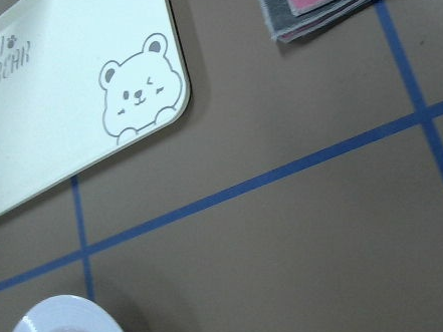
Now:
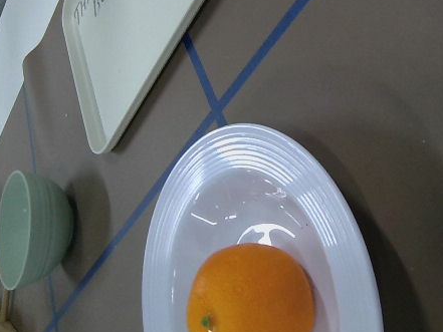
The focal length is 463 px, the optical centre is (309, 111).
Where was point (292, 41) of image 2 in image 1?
[146, 244]
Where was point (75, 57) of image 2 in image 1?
out of view
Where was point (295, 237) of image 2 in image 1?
out of view
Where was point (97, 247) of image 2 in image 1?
out of view
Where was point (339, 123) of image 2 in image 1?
[157, 320]
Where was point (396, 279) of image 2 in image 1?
out of view
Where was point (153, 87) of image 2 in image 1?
[33, 195]
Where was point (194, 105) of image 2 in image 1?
[64, 235]
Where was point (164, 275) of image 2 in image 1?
out of view
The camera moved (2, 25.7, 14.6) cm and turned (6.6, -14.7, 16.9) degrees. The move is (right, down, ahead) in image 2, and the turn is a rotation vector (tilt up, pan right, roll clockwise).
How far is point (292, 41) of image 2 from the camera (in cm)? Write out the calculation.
In image 1: (146, 244)
Lens distortion: small
Without the rotation = (146, 244) rotated by (-6.6, 14.7, -16.9) degrees = (318, 321)
Parallax in y = 321 - 41 = 280 px
Pixels from centre = 321 - 111 = 210 px
Depth = (focal length * move down - pixels from centre * move ahead) / parallax = (463 * 25.7 - 210 * 14.6) / 280 = (11899.1 - 3066) / 280 = 8833.1 / 280 = 31.5 cm
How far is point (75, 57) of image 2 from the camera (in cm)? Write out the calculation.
In image 1: out of view, so can't triangulate
Estimated depth ≈ 57.3 cm
